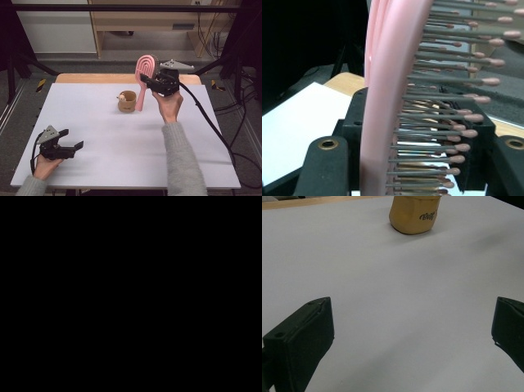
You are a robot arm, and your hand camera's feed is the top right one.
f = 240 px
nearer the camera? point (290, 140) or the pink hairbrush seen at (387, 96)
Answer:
the pink hairbrush seen at (387, 96)
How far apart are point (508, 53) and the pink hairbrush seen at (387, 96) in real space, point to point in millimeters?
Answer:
1980 mm
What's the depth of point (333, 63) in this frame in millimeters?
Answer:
1793 mm
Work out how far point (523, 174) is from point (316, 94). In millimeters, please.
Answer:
562 mm
